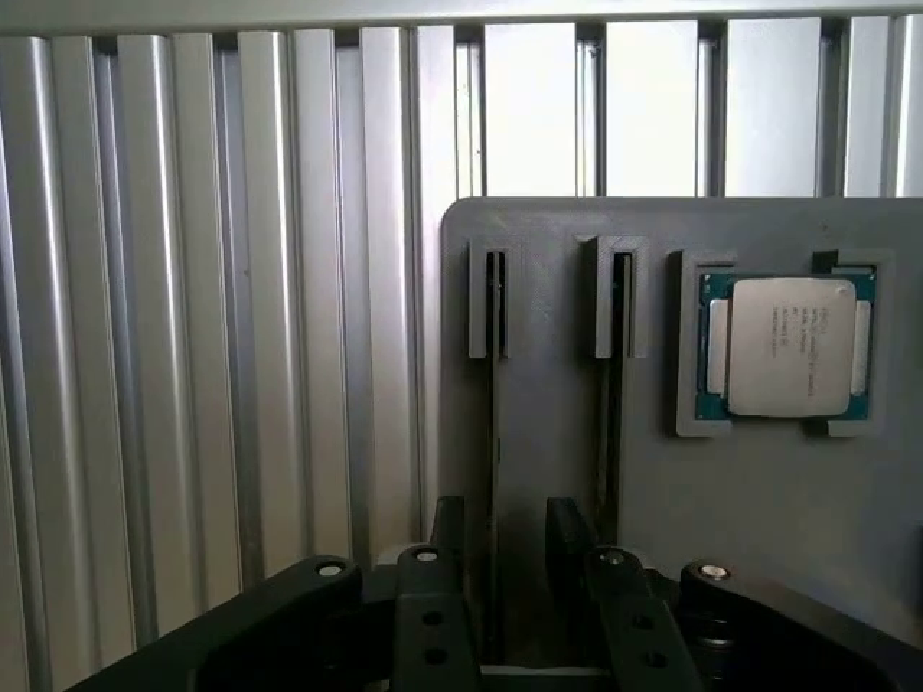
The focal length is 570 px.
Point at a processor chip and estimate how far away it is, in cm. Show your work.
Pixel: (793, 323)
Endpoints: (789, 417), (794, 277)
Size in pixels = √((794 − 789)² + (417 − 277)²) = 140 px
True size ≈ 4.2 cm
Depth = focal length × true size / size in pixels = 570 × 4.2 / 140 = 17.1 cm
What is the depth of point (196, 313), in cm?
19.5
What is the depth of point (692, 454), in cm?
18.7
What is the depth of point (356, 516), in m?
0.199
